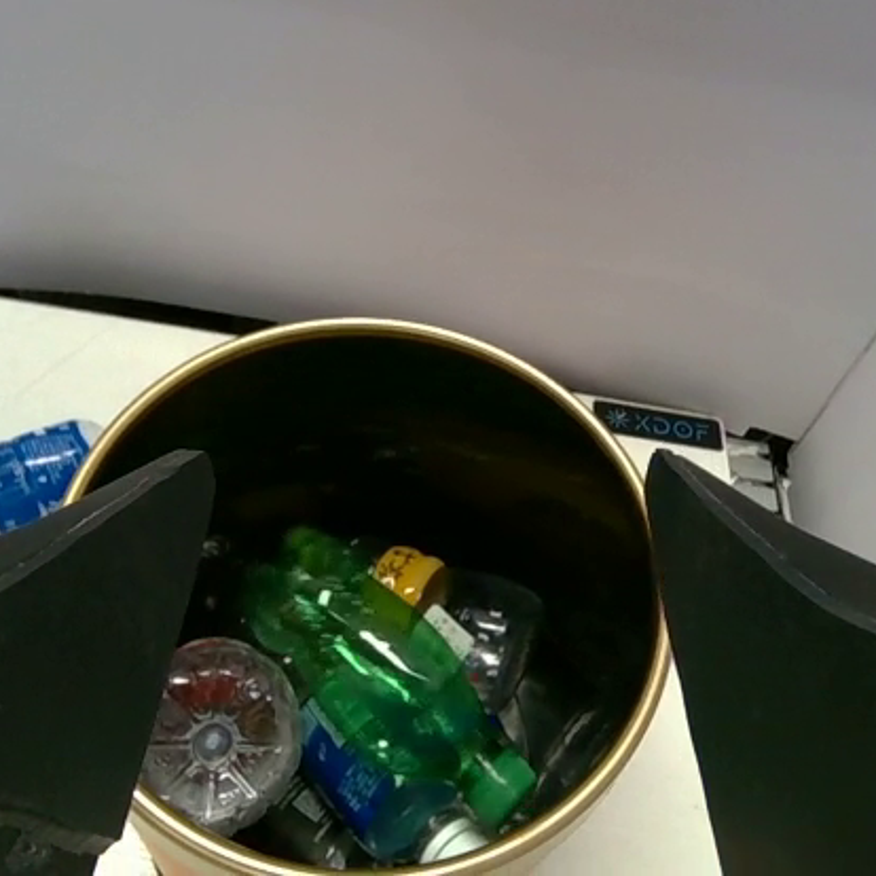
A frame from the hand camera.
To line up with the bin seen at (x=400, y=329), the gripper should sidestep left.
To line up with the gripper, the green bottle seen at (x=400, y=673) should be shifted sideways, as seen in the image, to the right.
In image terms, the vertical direction the bin seen at (x=400, y=329) must move to reach the green bottle seen at (x=400, y=673) is down.
